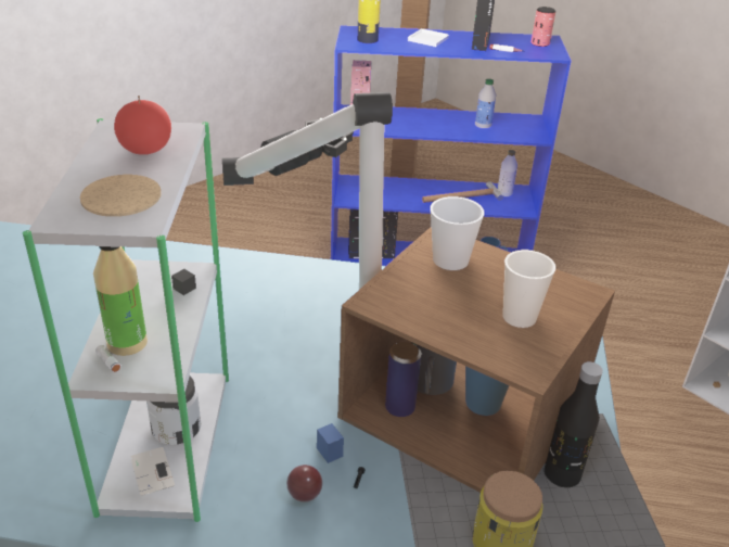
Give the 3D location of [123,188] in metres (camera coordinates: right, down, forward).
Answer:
(-0.303, -0.107, 0.973)

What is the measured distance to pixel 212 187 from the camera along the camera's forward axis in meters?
1.20

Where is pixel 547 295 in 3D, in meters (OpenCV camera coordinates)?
(0.295, 0.036, 1.279)

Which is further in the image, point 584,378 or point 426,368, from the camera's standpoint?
point 426,368

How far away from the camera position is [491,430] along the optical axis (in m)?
1.36

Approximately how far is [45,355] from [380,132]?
76.8cm

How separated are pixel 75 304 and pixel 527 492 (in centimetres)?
99.3

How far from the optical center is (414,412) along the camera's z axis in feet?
4.55

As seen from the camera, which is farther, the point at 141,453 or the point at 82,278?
the point at 82,278

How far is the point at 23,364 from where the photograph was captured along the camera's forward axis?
145.4cm

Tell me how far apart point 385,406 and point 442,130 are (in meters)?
1.73

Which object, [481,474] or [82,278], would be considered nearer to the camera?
[481,474]

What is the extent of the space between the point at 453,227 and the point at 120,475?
66.3 centimetres

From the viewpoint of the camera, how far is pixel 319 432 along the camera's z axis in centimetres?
128.8

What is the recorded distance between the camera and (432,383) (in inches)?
55.44

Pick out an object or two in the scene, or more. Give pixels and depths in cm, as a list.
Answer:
- battery (107,358): 106.9 cm
- jar (508,511): 109.1 cm
- can (403,379): 131.8 cm
- bottle (119,302): 104.2 cm

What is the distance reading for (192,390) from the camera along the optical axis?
125.9 centimetres

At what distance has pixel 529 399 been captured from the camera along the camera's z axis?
56.14 inches
